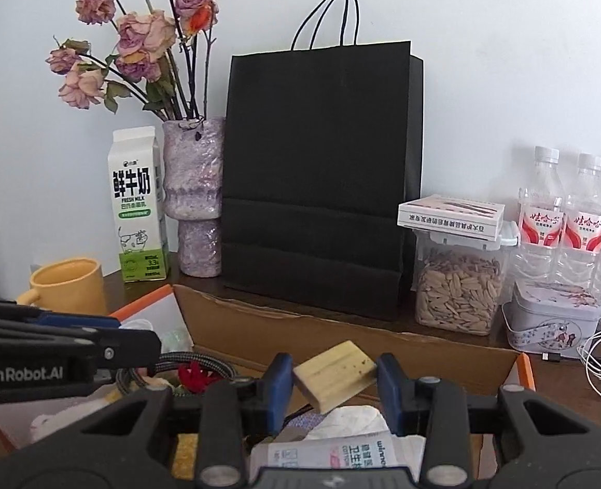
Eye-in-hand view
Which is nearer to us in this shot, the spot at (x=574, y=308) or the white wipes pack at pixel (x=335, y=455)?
white wipes pack at pixel (x=335, y=455)
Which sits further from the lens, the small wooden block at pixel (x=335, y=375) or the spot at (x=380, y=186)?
spot at (x=380, y=186)
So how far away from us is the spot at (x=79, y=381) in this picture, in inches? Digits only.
4.2
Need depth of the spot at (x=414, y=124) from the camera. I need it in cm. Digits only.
41.1
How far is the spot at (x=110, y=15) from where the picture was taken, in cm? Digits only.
48.2
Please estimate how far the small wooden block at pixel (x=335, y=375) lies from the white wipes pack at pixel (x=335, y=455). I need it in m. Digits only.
0.041
